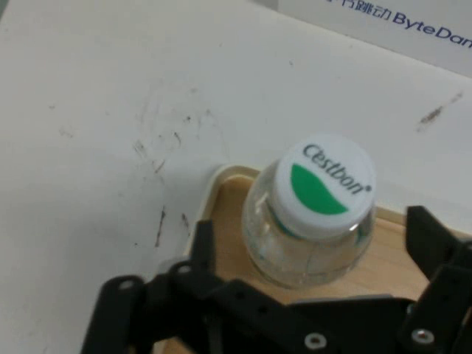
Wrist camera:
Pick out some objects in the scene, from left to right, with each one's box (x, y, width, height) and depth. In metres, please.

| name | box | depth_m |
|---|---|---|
| wooden tray | [164, 167, 264, 187] | 0.312 |
| white box | [260, 0, 212, 77] | 0.313 |

